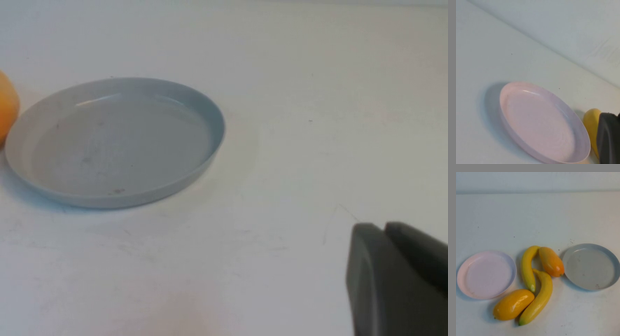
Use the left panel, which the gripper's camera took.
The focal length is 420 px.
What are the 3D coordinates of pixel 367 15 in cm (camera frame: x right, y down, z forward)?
(23.9, -25.2, 67.8)

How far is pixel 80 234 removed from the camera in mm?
308

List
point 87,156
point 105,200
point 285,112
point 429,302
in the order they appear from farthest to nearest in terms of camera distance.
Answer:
point 285,112, point 87,156, point 105,200, point 429,302

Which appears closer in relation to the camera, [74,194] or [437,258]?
[437,258]

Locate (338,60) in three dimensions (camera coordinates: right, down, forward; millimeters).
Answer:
(156, -147, 550)

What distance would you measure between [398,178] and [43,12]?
1.701ft

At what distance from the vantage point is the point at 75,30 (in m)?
0.561

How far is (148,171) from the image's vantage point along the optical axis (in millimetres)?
360

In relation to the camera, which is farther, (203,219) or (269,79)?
(269,79)

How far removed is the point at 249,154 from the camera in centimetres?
38.8

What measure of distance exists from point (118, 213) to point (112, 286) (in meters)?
0.066

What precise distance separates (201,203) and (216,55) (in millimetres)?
263

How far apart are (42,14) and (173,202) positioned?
411mm

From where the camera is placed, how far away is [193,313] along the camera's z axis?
26.6 centimetres

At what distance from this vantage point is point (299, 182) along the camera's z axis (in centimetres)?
36.4

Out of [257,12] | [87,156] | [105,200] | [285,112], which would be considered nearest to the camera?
[105,200]

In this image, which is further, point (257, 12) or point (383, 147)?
point (257, 12)

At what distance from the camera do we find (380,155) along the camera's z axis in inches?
15.72

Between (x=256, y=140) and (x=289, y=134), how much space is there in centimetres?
3.6

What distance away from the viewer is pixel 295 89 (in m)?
0.483

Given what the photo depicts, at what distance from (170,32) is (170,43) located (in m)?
0.036

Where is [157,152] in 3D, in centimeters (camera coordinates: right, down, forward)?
(-5.4, -1.9, 38.0)

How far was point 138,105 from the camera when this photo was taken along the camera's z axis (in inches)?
17.02
